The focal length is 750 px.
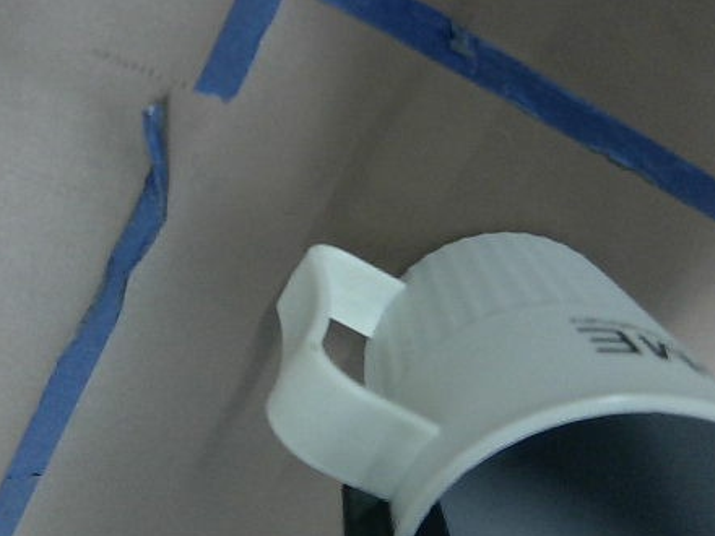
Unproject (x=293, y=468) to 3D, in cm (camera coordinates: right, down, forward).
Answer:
(-2.1, 6.5, 24.3)

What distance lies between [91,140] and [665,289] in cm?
16.9

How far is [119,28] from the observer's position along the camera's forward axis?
0.174m

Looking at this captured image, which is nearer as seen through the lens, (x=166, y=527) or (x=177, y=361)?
(x=177, y=361)

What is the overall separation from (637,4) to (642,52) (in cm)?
1.3

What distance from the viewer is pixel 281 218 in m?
0.202

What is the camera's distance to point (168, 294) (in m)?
0.208

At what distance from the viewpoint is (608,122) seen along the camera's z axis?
7.99 inches

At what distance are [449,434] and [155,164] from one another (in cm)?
10.1

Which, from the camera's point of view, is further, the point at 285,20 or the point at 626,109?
the point at 626,109

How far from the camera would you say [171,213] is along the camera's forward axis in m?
0.197

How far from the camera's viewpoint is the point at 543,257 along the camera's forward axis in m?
0.201

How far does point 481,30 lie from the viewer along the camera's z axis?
18.7 centimetres

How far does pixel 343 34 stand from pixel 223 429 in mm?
123

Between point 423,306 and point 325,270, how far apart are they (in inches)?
1.09

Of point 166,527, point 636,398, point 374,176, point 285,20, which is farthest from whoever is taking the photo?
point 166,527

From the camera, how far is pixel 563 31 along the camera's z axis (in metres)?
0.190

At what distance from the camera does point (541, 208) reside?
212 millimetres

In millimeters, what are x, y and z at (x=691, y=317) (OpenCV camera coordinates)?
(103, 15, 237)

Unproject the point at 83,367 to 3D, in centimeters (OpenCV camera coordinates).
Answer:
(-7.9, 2.9, 21.5)

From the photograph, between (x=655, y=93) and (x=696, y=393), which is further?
(x=655, y=93)

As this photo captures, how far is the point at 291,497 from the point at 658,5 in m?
0.181

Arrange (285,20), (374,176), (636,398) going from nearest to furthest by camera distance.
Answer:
(636,398)
(285,20)
(374,176)
